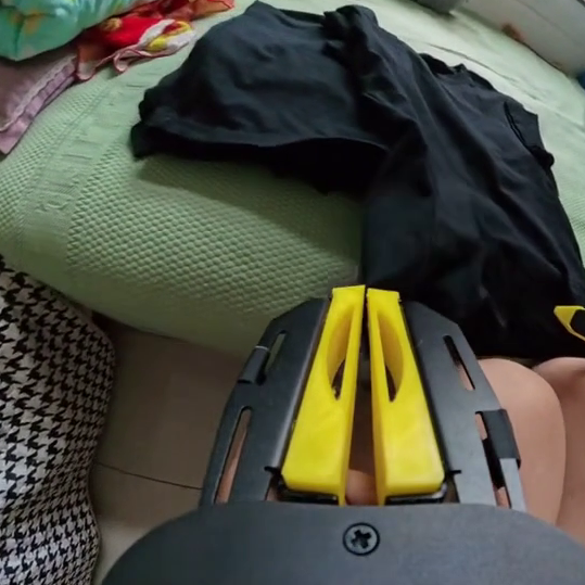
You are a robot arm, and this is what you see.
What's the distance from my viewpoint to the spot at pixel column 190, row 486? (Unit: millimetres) The spot at pixel column 190, row 486 sits about 687 millimetres away.
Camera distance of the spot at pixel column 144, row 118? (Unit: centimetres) 35.9 centimetres.
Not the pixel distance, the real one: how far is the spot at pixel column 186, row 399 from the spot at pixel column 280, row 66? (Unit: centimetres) It's about 76.6 centimetres.
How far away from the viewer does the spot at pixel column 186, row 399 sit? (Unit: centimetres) Around 77.3 centimetres.
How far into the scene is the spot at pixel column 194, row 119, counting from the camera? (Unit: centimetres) Roughly 33.8 centimetres from the viewpoint.
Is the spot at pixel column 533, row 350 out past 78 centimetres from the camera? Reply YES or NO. NO
